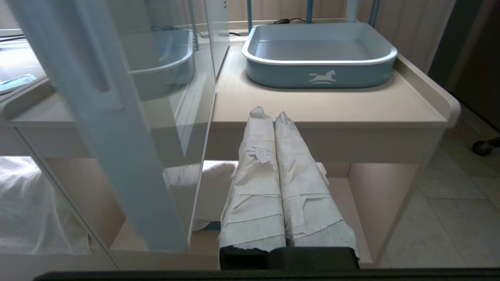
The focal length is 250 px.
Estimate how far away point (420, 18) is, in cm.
95.8
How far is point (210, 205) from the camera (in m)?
0.77
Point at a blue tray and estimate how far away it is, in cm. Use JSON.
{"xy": [319, 54], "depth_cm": 72.6}
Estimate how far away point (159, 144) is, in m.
0.18
